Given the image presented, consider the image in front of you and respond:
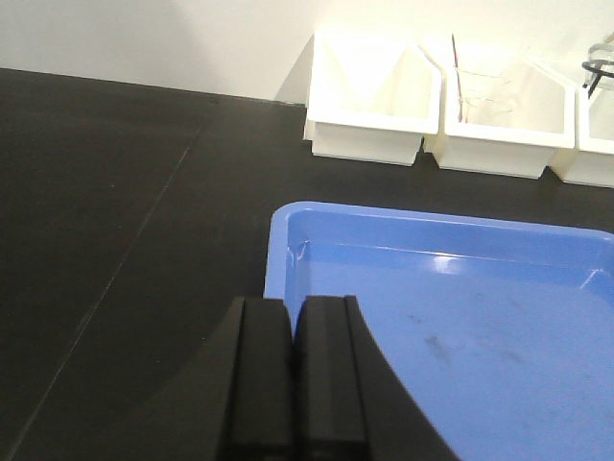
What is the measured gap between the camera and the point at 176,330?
1.113ft

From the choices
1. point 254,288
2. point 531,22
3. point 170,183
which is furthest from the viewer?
point 531,22

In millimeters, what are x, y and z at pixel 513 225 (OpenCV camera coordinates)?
(197, 11, 438)

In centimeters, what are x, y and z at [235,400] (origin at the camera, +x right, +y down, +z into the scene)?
(-1.0, 3.1, 7.8)

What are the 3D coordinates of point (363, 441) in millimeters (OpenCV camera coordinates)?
(9, 33, 69)

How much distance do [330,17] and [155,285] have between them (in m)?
0.523

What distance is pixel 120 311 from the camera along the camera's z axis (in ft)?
1.152

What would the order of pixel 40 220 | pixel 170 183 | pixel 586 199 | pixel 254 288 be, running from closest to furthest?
pixel 254 288 < pixel 40 220 < pixel 170 183 < pixel 586 199

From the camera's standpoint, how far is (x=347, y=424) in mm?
73

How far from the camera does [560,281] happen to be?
43.3 centimetres

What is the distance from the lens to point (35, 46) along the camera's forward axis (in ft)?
2.462

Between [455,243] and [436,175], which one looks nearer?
[455,243]

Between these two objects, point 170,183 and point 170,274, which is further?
point 170,183

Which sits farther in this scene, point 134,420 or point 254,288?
point 254,288

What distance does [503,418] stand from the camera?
307 mm

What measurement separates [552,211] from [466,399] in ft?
1.052

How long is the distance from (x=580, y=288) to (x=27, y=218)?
1.646 feet

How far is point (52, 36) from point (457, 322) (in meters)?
0.719

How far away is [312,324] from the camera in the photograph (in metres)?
0.097

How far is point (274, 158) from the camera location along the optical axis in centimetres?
59.6

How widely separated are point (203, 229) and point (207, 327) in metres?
0.128

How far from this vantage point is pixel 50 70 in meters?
0.769

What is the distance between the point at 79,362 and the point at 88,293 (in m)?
0.067
